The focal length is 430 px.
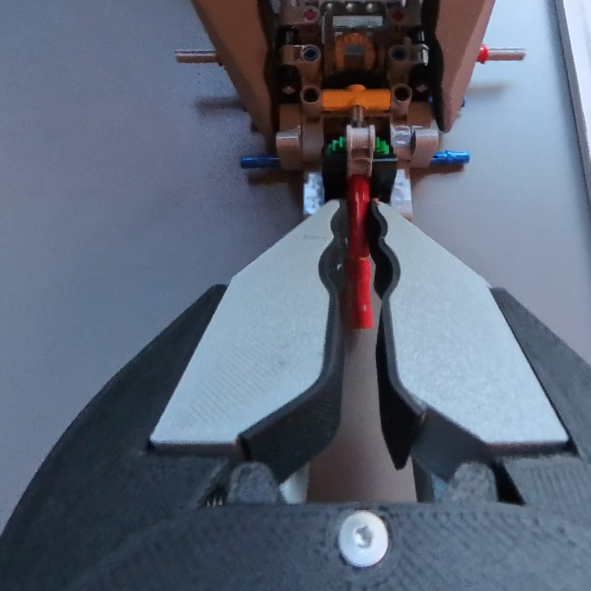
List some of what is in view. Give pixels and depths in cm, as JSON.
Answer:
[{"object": "small grey connector", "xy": [359, 147], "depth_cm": 12.7}, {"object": "red axle", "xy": [358, 265], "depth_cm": 13.7}]

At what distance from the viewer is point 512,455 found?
2.45 inches

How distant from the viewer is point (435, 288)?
92 mm

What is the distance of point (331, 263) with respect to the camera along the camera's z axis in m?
0.11

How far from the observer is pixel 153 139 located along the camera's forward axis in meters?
0.18

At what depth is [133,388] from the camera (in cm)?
8.0

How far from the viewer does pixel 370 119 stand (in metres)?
0.15

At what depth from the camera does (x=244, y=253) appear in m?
0.17
